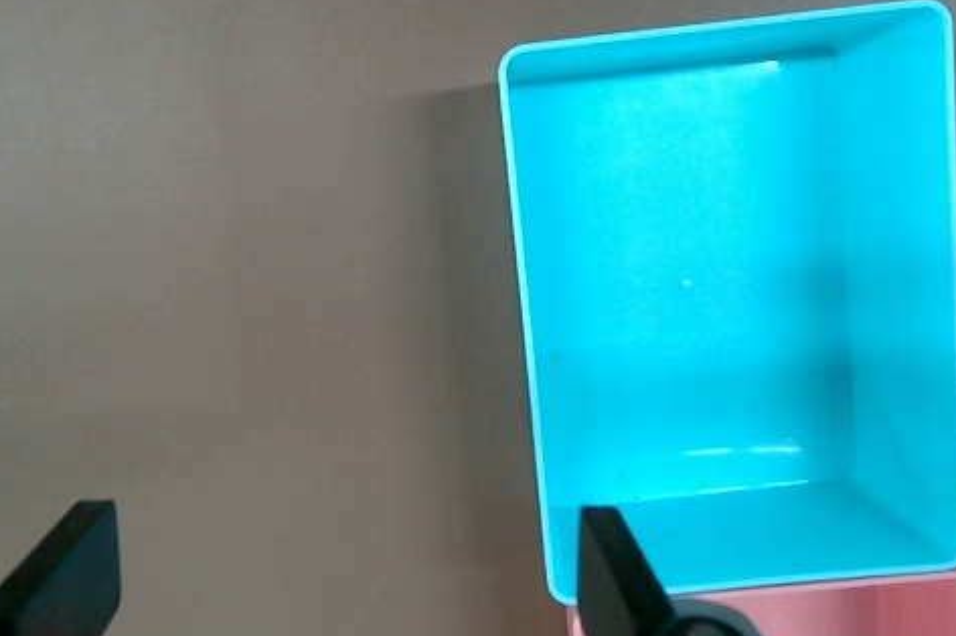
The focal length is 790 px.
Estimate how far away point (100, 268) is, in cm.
53.7
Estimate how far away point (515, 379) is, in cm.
53.9
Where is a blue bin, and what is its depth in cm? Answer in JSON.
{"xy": [734, 189], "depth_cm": 52.2}
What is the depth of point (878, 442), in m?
0.51
